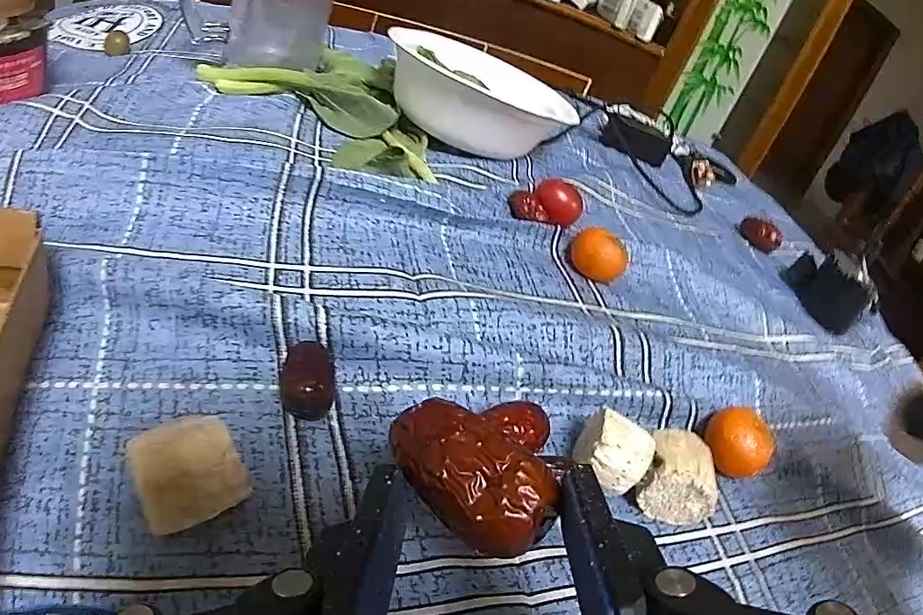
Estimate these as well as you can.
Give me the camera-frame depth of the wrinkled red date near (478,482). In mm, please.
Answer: approximately 117 millimetres
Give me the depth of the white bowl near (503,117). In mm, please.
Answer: approximately 327 millimetres
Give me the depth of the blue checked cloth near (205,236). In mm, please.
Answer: approximately 216 millimetres
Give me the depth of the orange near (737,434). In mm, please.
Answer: approximately 217 millimetres
